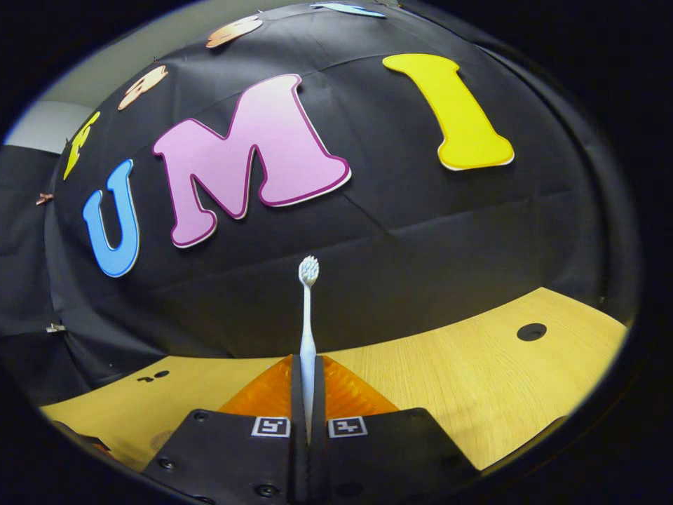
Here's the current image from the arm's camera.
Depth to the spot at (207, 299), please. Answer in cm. 40.8 cm
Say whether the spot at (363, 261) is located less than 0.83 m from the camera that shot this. yes
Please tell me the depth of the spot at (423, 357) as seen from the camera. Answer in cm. 30.1 cm
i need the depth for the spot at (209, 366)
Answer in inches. 17.9 in
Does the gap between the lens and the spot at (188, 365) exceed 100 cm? no
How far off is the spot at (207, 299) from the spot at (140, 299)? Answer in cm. 26.6 cm
